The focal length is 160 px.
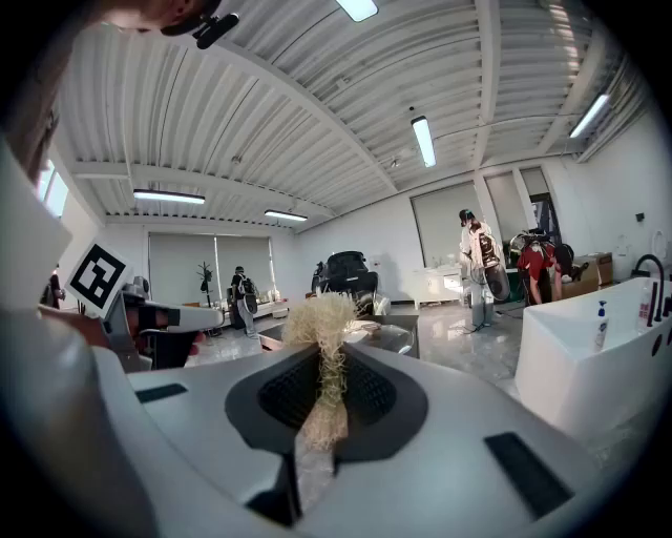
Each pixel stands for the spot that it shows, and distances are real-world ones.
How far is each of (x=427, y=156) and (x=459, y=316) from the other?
256.4 cm

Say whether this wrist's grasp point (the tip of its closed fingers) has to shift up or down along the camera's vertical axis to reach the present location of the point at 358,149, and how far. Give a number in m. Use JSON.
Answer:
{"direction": "up", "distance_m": 1.717}

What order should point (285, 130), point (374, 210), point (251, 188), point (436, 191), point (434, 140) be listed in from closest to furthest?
point (285, 130) < point (434, 140) < point (251, 188) < point (436, 191) < point (374, 210)

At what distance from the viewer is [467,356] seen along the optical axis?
1190 millimetres

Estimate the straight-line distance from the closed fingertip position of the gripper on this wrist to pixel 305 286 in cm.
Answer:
540.4

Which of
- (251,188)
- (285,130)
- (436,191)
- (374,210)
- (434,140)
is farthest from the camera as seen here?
(374,210)

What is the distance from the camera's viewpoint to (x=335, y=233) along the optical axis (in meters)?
4.71

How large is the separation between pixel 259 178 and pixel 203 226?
7.732 feet

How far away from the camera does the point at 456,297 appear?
255.5cm

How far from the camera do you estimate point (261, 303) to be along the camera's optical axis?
4.52 meters

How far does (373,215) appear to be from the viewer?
158.67 inches

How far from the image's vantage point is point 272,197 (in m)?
3.08

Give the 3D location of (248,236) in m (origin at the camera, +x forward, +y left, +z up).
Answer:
(4.467, 2.620, 0.883)

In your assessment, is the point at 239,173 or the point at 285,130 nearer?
the point at 285,130

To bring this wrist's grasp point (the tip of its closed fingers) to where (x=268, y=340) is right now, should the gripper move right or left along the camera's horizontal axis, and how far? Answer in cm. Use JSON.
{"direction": "left", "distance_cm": 34.8}

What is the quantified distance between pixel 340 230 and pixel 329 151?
8.345 feet

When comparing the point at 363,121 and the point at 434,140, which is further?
the point at 434,140

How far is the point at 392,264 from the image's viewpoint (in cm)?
376.0

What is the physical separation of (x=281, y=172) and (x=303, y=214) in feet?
6.76

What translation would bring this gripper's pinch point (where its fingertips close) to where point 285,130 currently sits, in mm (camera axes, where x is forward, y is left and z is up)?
(1509, 619, 1773)

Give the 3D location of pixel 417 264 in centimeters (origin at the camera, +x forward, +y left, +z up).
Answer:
(342.5, -191.7, 3.8)

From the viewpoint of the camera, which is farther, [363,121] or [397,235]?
[397,235]

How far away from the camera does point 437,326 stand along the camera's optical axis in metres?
2.05

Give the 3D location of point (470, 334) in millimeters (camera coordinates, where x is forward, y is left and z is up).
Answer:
(1546, -1723, -868)

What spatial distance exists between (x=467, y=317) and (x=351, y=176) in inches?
130.97

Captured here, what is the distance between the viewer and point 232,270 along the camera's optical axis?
4063 millimetres

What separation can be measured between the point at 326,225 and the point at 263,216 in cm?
192.0
